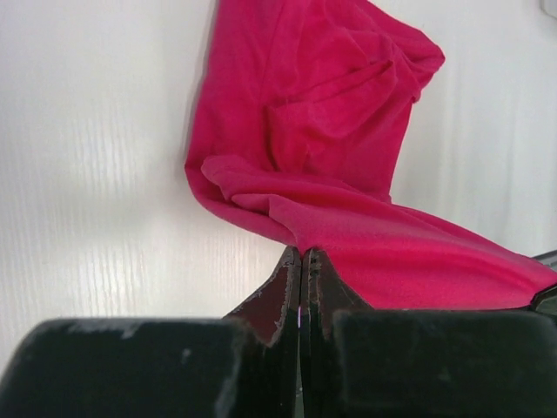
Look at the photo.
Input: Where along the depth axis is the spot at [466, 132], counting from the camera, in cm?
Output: 46.2 centimeters.
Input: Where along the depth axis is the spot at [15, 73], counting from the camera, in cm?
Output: 23.6 centimeters.
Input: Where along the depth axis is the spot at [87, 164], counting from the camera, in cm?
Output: 26.0 centimeters.
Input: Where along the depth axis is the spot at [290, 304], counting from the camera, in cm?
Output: 8.7 centimeters.
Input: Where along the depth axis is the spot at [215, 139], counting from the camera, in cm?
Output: 29.3 centimeters.
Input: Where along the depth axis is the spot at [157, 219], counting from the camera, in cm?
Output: 28.6 centimeters.
